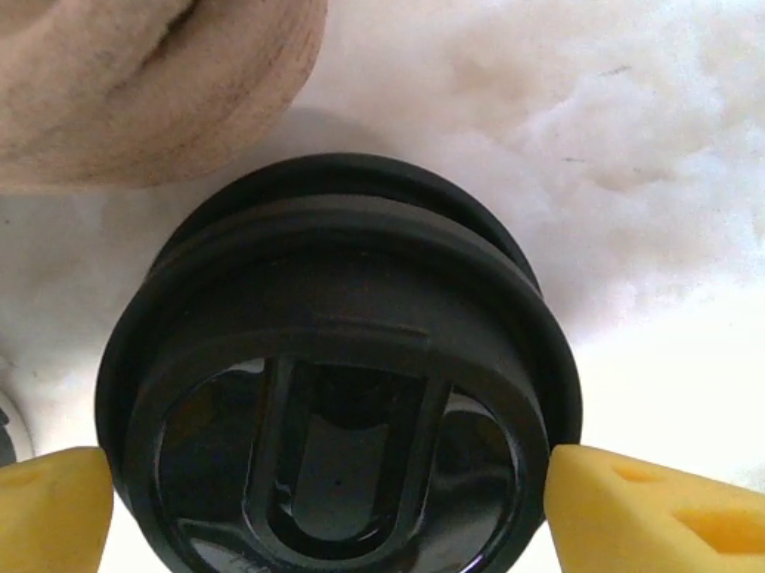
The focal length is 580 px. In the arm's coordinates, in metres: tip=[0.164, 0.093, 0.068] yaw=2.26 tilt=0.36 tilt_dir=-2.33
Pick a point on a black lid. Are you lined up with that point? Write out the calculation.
Black lid: pixel (340, 279)
Spot straight below the gripper: (329, 473)
Offset right in the picture ~ 0.002 m
Offset up in the picture ~ 0.032 m
Picture right, in the arm's axes = (cos(yaw), sin(yaw)) = (cos(2.26), sin(2.26)) = (-0.636, 0.772)
Picture up, in the arm's axes = (-sin(yaw), cos(yaw)) = (-0.772, -0.636)
Move = offset right * picture right + offset up * picture up = 0.002 * (-0.636, 0.772) + 0.032 * (-0.772, -0.636) = (-0.026, -0.019) m
Target = tip + move = (0.164, 0.093) + (-0.026, -0.019) = (0.138, 0.074) m
Length of the move = sqrt((-0.026)**2 + (-0.019)**2) = 0.032 m
Lined up (within 0.02 m)? 0.032 >= 0.02, so no
